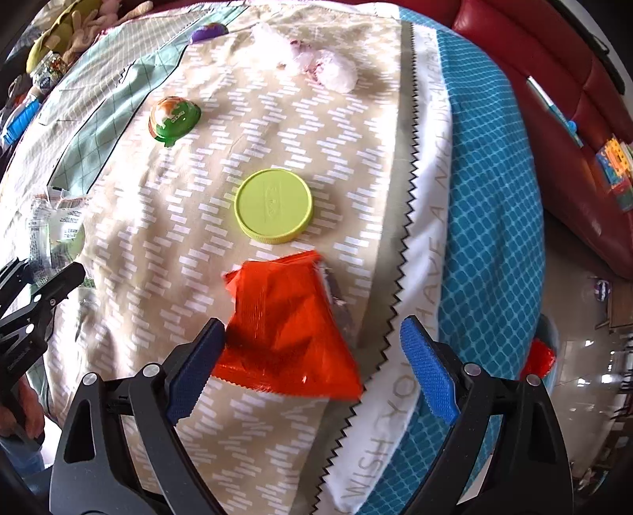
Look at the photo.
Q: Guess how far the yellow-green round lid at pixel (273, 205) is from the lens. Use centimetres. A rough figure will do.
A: 16 cm
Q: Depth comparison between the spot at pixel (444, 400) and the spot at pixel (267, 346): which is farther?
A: the spot at pixel (267, 346)
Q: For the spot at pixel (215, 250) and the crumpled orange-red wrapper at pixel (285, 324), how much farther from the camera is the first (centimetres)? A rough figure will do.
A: 5 cm
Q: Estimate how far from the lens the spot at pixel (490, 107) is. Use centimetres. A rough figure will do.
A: 20 cm
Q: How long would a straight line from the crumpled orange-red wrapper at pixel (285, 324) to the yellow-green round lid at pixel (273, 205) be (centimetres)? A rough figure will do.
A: 9 cm
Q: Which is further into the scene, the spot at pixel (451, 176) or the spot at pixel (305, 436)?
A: the spot at pixel (451, 176)
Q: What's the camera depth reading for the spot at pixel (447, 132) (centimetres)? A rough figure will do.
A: 19 cm
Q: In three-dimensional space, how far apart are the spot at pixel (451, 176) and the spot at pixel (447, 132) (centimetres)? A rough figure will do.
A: 5 cm
